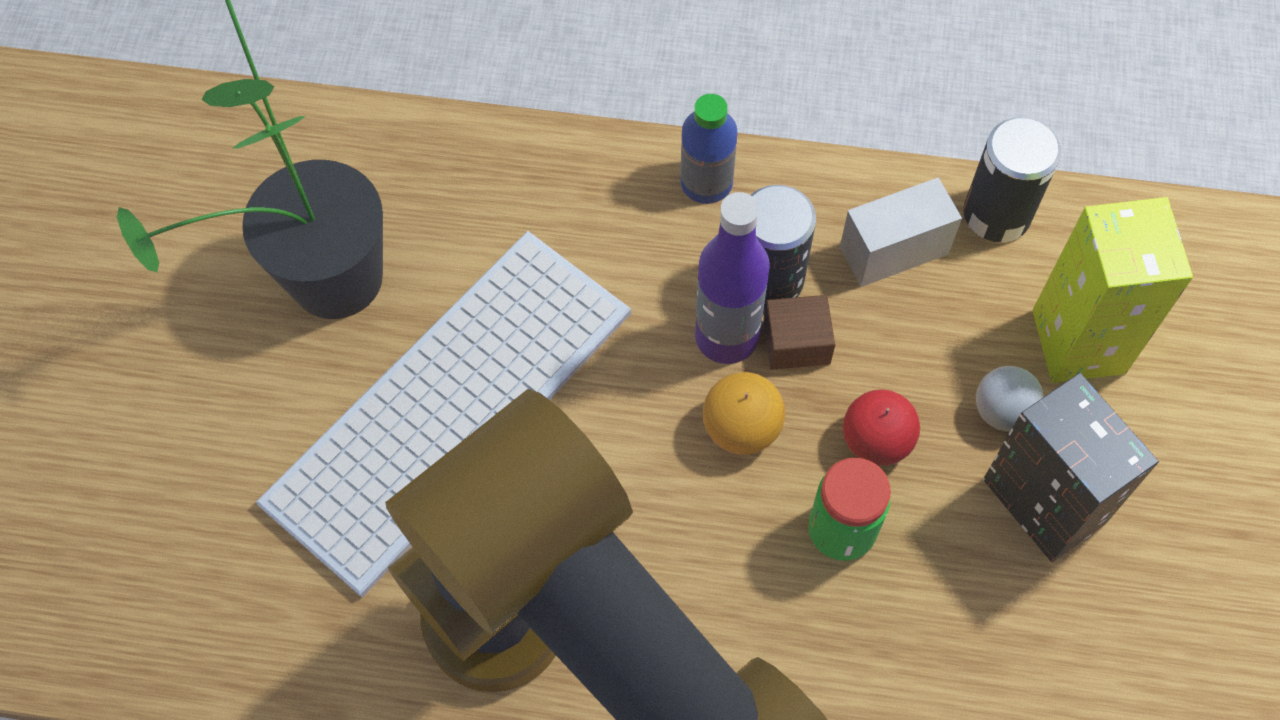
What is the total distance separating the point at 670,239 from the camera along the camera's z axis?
144.0 cm

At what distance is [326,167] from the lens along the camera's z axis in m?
1.346

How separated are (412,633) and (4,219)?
1.934 feet

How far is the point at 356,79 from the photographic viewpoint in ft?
7.667

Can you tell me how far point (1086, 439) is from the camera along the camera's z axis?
3.878ft

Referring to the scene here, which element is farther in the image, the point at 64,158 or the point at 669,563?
the point at 64,158

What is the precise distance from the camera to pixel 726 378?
131.7 centimetres

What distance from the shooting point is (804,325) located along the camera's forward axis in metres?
1.351

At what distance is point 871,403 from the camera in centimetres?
130.2

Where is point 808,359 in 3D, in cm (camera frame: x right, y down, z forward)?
(15.4, 0.0, 136.7)

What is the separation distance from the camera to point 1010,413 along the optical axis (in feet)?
4.294

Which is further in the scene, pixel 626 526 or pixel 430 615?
pixel 626 526

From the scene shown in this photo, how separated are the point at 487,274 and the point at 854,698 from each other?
511 millimetres

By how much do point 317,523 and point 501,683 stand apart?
8.69 inches

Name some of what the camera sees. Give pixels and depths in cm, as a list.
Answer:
- box [1111,288]: 120.2 cm
- jar [849,509]: 121.4 cm

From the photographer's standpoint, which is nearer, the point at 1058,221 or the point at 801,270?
the point at 801,270

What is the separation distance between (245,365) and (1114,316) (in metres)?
0.776

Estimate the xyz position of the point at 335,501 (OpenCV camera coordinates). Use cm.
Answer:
(-26.8, 12.4, 131.7)
